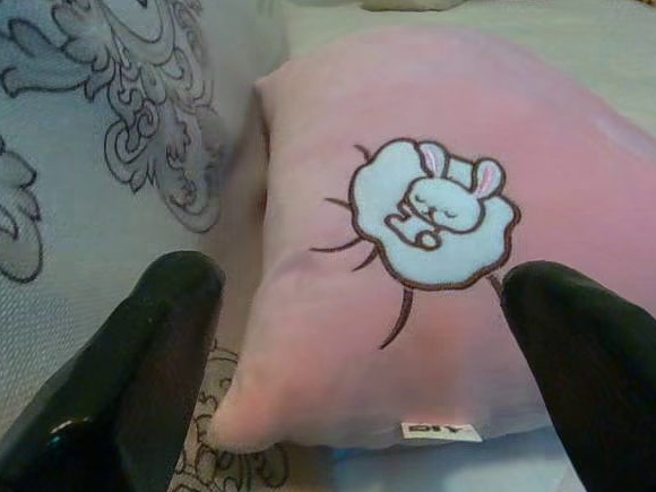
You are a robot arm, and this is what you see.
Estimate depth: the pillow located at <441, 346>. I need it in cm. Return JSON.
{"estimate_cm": 18.6}
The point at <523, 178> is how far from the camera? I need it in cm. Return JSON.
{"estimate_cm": 21.5}
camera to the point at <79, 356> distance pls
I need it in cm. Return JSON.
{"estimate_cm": 6.6}
